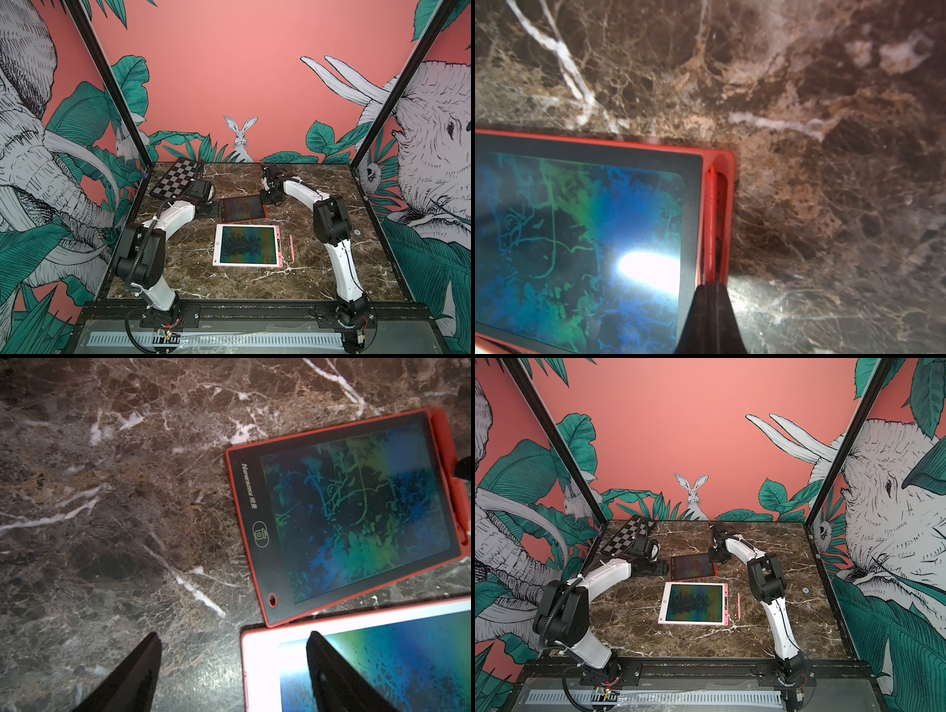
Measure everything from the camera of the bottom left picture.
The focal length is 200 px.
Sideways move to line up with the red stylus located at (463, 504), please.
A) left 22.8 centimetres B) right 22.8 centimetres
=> B)
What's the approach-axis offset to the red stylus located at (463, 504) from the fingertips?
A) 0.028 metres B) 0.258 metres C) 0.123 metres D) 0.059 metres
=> C)
